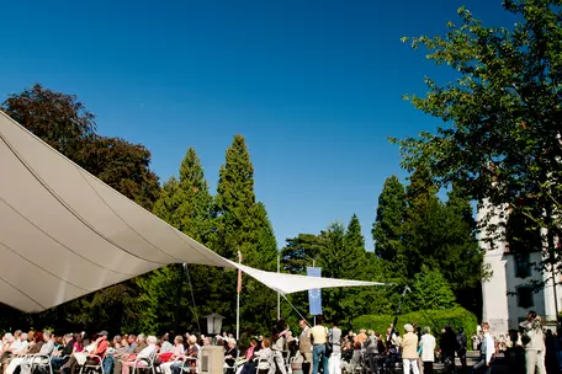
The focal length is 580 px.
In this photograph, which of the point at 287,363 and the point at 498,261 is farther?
the point at 498,261

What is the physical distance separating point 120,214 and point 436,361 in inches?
535

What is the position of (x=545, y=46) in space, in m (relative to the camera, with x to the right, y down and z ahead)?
(5.75, -3.07, 12.72)

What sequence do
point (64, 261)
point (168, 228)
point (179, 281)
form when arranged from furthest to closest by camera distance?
point (179, 281) → point (64, 261) → point (168, 228)

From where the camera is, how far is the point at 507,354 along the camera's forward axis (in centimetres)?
1487

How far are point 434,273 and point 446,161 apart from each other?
25.6 meters

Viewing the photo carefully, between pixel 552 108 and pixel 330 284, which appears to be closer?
pixel 552 108

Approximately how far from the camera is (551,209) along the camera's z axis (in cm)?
1258

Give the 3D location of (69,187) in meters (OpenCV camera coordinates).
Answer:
(-3.74, 0.01, 10.09)

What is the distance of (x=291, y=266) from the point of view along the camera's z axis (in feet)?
178

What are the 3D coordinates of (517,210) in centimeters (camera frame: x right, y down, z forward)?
(532, 54, 1314)

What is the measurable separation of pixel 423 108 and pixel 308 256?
40269mm

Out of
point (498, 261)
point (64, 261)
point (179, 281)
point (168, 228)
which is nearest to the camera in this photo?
point (168, 228)

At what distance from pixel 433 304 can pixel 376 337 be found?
22054 millimetres

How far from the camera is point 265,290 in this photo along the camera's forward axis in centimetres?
2662

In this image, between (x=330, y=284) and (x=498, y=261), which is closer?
(x=330, y=284)

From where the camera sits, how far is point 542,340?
33.1ft

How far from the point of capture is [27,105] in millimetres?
23704

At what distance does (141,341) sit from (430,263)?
31802mm

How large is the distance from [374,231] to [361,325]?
26259 millimetres

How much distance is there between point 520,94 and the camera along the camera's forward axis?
42.4ft

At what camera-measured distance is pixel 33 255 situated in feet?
42.2

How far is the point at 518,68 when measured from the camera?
512 inches
